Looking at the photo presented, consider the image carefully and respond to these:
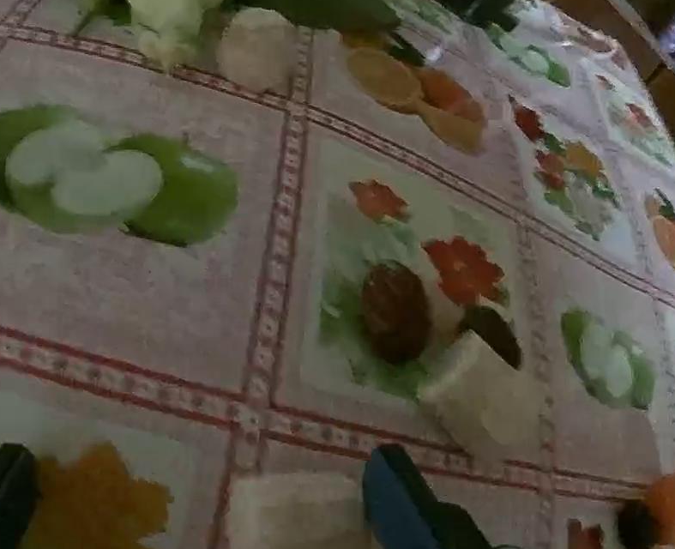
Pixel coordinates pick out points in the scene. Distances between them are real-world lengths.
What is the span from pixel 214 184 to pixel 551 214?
18.3 cm

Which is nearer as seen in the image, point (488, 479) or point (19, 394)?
point (19, 394)

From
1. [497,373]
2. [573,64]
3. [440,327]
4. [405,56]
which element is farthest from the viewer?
[573,64]

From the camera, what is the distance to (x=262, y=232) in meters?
0.16

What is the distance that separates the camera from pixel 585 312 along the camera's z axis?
0.24 m

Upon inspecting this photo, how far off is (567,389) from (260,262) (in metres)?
0.14

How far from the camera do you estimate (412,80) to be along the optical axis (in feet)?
0.84

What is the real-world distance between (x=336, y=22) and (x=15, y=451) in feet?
0.79

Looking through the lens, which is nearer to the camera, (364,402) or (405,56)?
(364,402)

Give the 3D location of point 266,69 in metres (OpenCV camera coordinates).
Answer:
(-0.023, -0.077, 0.187)

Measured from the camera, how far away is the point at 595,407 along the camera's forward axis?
21.4cm

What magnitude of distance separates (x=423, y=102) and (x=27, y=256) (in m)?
0.20

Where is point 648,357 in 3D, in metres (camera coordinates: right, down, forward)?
(0.177, 0.040, 0.255)

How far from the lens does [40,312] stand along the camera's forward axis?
0.12m

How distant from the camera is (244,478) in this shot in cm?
12.7

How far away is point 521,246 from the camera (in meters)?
0.23

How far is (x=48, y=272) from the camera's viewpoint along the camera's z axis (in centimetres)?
12.5

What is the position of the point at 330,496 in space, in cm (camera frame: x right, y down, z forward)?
(0.0, 5.4, 12.2)

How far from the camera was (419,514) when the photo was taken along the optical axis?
0.294 feet

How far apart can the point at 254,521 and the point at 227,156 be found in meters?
0.12

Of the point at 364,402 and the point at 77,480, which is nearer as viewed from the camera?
the point at 77,480

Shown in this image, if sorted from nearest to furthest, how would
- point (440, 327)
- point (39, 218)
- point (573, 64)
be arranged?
1. point (39, 218)
2. point (440, 327)
3. point (573, 64)
